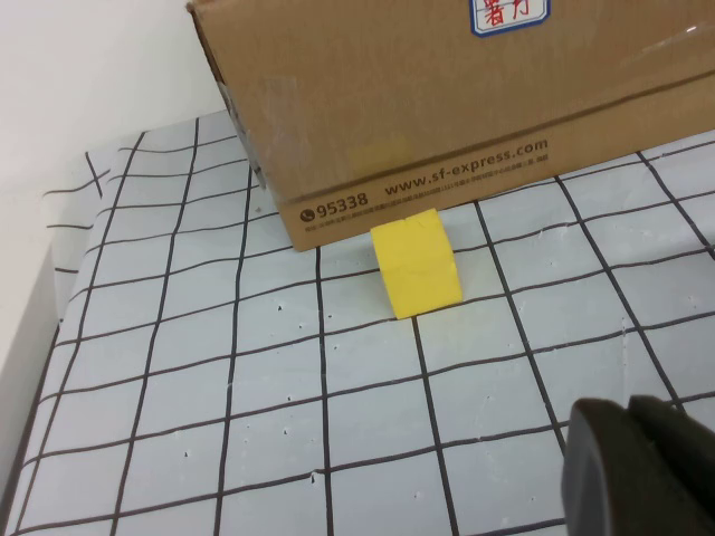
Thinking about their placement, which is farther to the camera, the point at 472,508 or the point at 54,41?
the point at 54,41

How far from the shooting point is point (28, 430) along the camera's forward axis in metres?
0.425

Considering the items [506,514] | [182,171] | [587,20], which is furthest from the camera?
[182,171]

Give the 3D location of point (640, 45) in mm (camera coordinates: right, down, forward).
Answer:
(153, -124, 364)

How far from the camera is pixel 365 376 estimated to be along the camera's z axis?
339mm

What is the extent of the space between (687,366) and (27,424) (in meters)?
0.380

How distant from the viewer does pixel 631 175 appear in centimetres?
40.4

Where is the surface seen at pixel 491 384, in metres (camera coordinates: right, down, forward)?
(0.064, 0.051, 0.317)

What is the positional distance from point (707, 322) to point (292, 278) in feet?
0.732

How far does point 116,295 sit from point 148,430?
120 mm

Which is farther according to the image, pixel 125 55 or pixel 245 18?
pixel 125 55

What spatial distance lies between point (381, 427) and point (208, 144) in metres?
0.338

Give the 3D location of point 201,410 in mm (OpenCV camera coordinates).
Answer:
(-78, 69, 349)

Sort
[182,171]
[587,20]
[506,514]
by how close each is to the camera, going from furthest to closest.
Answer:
1. [182,171]
2. [587,20]
3. [506,514]

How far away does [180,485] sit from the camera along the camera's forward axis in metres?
0.318

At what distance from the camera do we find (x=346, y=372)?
34.5cm

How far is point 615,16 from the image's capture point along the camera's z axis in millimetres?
349

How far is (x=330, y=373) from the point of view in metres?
0.347

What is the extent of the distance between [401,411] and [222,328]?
0.127 metres

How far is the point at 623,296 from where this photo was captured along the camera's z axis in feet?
1.102

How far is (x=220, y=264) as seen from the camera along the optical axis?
0.437 metres

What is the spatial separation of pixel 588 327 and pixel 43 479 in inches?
11.05

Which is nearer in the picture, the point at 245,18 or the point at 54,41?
the point at 245,18
